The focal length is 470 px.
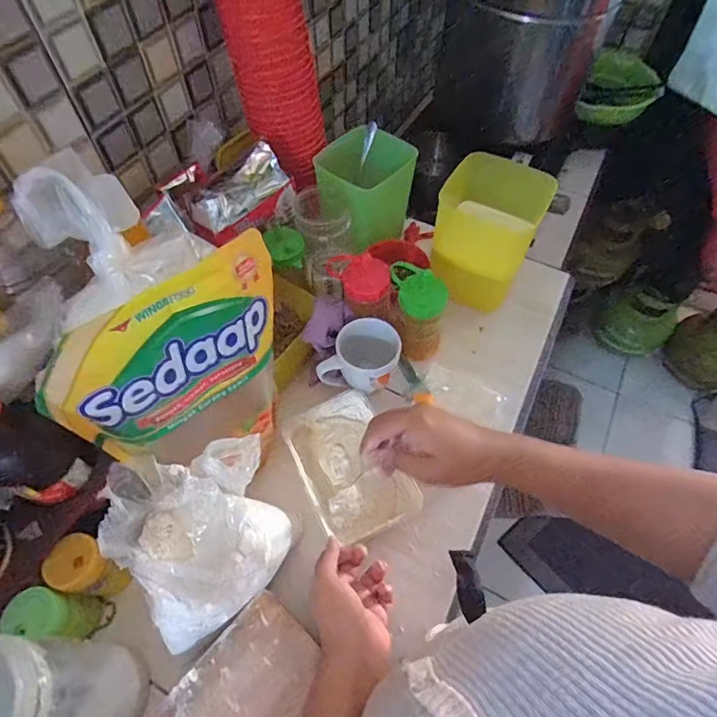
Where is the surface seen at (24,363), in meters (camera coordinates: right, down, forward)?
(-0.275, 0.004, 0.387)

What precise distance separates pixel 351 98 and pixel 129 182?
1.917 ft

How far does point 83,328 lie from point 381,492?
34.8 cm

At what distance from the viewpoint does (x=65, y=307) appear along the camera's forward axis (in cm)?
42.2

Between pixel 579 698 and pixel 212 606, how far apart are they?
30.8 cm

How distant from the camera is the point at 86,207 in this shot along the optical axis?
0.39 m

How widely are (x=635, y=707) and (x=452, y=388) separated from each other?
400mm

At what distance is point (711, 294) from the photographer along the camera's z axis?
1.64 metres

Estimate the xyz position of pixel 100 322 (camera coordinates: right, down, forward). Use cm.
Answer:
(-18.3, -2.6, 33.3)

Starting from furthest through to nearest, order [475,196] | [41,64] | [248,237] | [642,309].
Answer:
[642,309]
[475,196]
[41,64]
[248,237]

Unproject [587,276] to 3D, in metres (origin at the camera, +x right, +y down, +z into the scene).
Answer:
(0.750, -0.269, 1.541)

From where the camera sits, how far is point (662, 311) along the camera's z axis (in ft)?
4.96

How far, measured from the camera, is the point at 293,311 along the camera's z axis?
0.66m

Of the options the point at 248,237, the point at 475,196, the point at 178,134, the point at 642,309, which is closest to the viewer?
the point at 248,237

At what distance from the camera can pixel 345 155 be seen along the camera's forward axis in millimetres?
713

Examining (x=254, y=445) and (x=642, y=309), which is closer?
(x=254, y=445)

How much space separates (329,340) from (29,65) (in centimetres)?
39.3

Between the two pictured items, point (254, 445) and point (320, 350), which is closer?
point (254, 445)

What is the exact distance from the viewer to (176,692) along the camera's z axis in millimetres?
405

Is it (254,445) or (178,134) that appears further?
(178,134)

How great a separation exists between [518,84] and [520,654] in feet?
3.39

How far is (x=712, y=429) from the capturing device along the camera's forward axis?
63.59 inches

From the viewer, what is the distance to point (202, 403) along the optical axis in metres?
0.43
